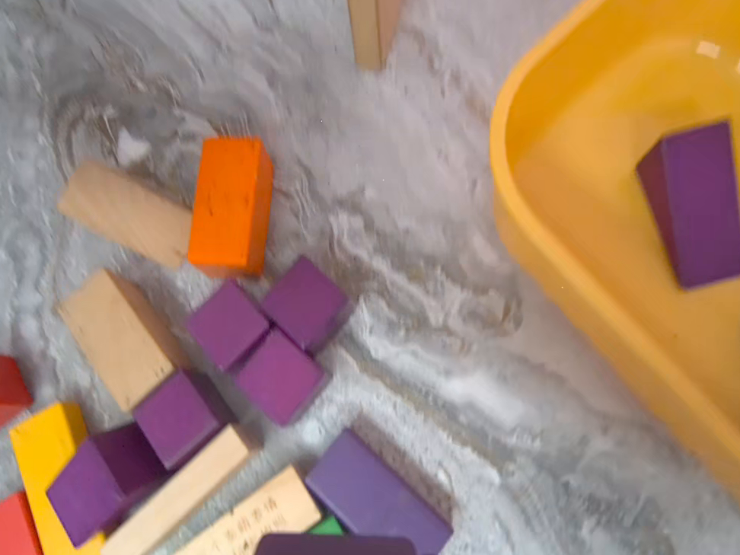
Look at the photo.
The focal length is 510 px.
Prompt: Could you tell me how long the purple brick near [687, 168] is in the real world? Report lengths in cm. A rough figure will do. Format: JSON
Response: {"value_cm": 6}

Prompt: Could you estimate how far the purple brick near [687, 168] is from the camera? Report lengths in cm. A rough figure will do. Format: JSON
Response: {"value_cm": 22}

